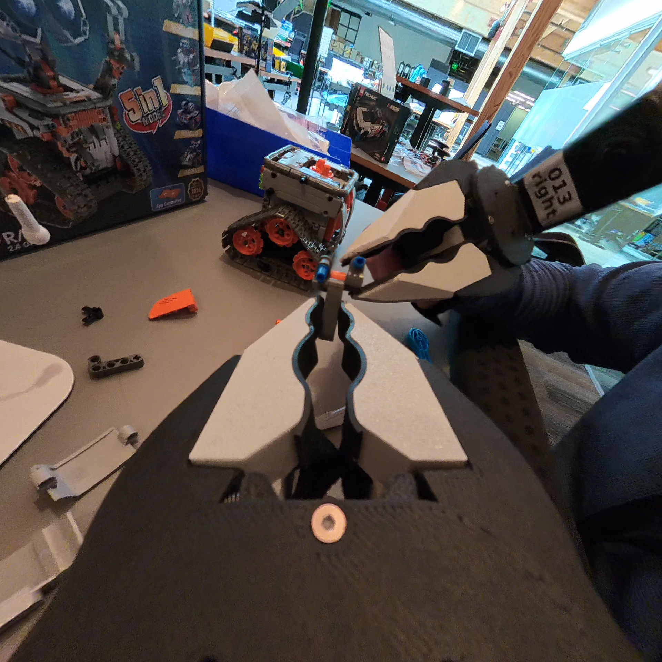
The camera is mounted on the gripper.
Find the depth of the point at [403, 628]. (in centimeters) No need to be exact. about 4 cm
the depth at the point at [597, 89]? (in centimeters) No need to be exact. about 364 cm
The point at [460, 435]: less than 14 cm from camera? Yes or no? yes
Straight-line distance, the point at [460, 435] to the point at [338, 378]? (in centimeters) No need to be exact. about 20 cm
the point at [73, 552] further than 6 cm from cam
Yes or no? yes
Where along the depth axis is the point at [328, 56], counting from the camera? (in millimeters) about 4615 mm
